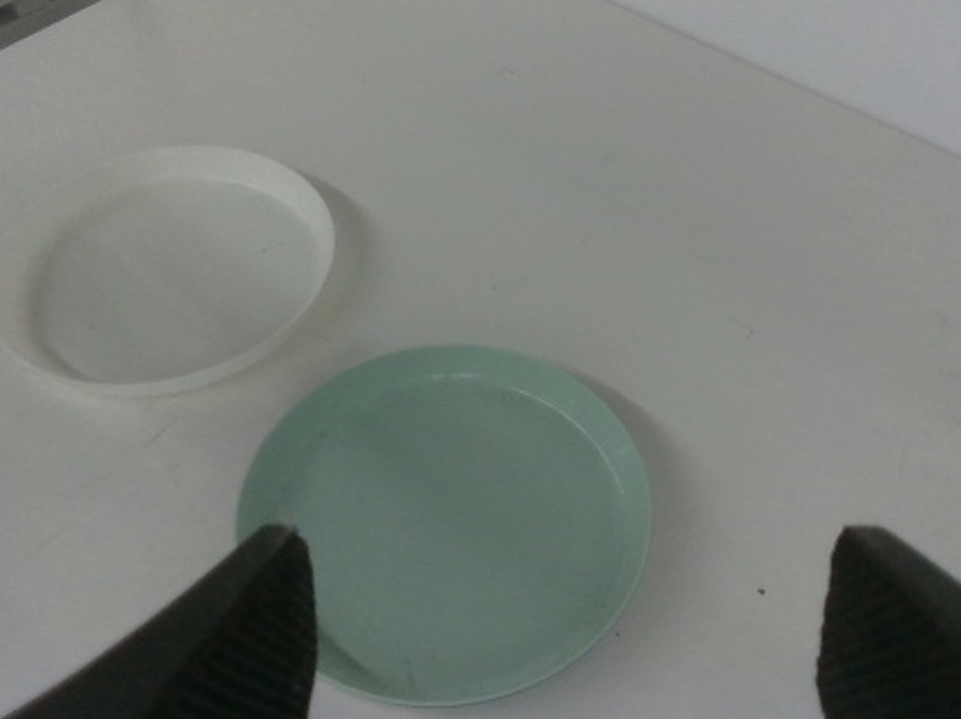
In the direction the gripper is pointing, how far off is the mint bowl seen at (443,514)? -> 30.6 cm.
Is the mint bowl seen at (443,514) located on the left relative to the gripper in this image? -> Yes.
